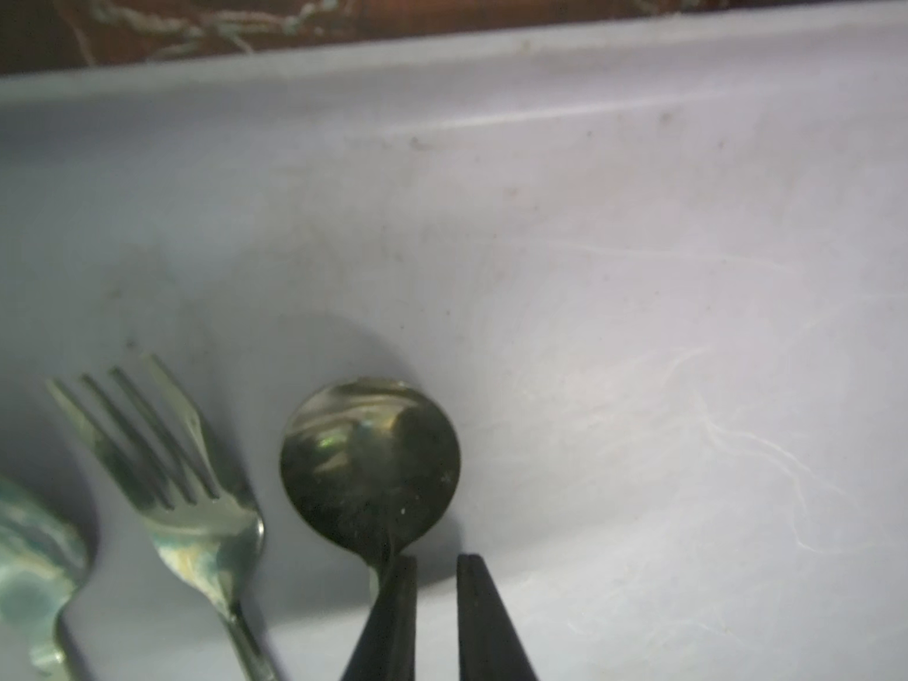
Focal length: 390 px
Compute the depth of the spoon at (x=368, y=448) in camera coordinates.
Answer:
8.3 cm
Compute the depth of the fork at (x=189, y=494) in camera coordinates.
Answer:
8.5 cm
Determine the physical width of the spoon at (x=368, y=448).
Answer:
3.9 cm
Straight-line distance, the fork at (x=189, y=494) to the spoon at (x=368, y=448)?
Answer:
4.1 cm
